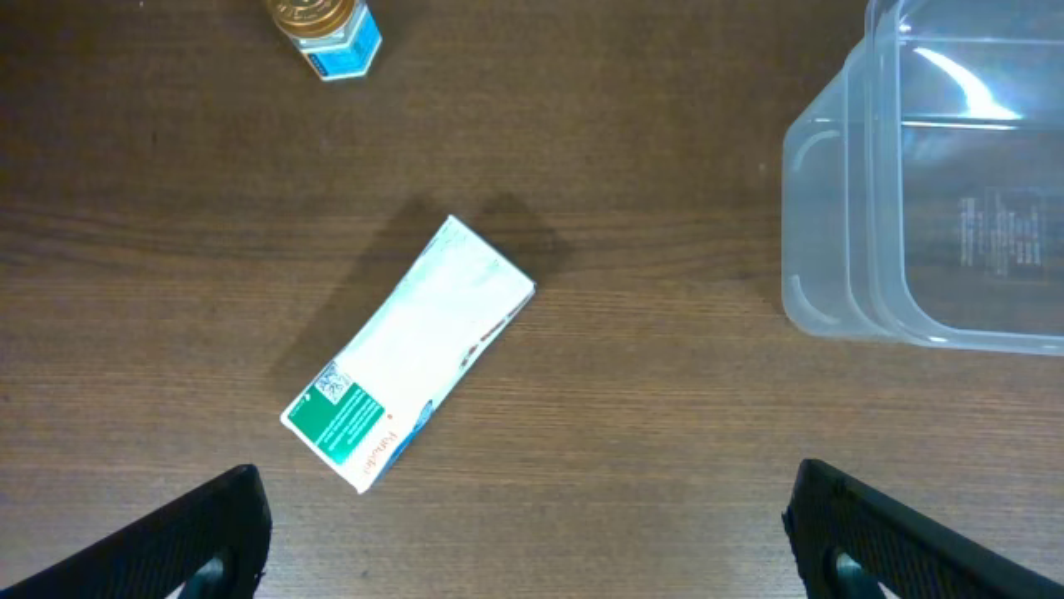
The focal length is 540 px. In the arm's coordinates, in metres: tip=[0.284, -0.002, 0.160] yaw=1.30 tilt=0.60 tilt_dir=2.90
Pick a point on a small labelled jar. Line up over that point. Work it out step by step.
Small labelled jar: pixel (330, 30)
Spot straight below the gripper: (538, 420)
Error right in the image ≈ -0.098 m
Error up in the image ≈ 0.179 m
Image right, in the arm's axes = (cos(yaw), sin(yaw)) = (cos(1.30), sin(1.30)) = (0.267, 0.964)
Image up, in the arm's axes = (-sin(yaw), cos(yaw)) = (-0.964, 0.267)
Move = error right · image right + error up · image up = -0.098 · (0.267, 0.964) + 0.179 · (-0.964, 0.267) = (-0.199, -0.047) m
Goal = tip + move = (0.284, -0.002) + (-0.199, -0.047) = (0.085, -0.049) m
Distance to move = √((-0.199)² + (-0.047)²) = 0.204 m
Lined up to begin with (within 0.02 m)? 0.204 ≥ 0.02, so no
